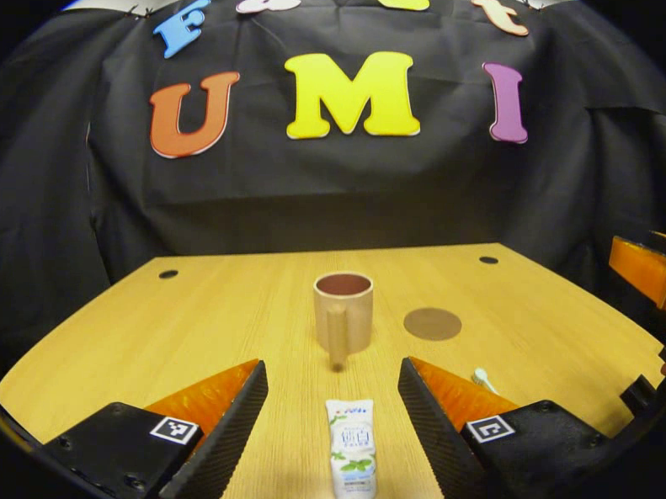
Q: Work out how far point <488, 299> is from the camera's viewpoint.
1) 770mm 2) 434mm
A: 2
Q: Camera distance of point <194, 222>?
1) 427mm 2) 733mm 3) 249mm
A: 2
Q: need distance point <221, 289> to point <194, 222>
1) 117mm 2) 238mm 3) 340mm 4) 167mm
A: 3
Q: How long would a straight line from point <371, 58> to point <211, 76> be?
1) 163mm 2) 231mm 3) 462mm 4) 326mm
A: 3
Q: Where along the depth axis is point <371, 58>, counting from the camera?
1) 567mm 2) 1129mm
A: 1
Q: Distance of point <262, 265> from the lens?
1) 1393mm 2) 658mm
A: 2
